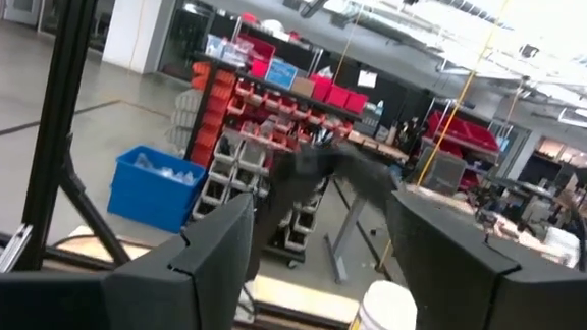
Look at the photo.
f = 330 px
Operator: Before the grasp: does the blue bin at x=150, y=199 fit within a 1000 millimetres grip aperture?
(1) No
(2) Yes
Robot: (2)
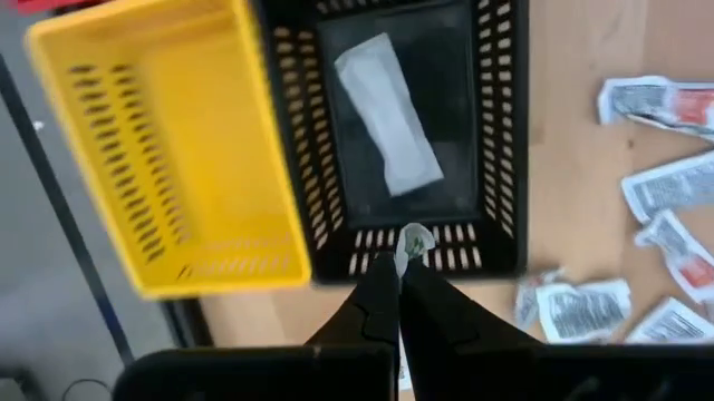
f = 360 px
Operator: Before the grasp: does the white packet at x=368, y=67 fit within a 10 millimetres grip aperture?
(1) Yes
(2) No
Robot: (2)
